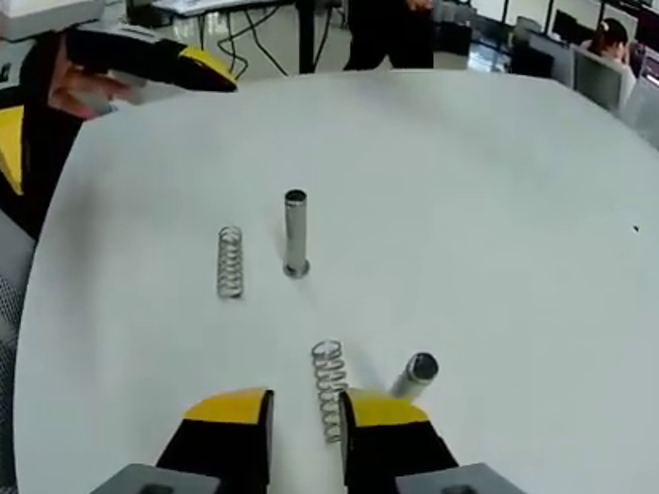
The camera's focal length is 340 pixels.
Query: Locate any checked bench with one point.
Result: The camera can't see the checked bench from here.
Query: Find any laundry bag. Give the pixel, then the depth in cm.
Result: No laundry bag in view, so I can't say.
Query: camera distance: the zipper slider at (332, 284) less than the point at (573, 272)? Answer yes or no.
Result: The camera can't see the zipper slider from here.
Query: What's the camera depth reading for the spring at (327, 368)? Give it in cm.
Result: Roughly 16.5 cm.
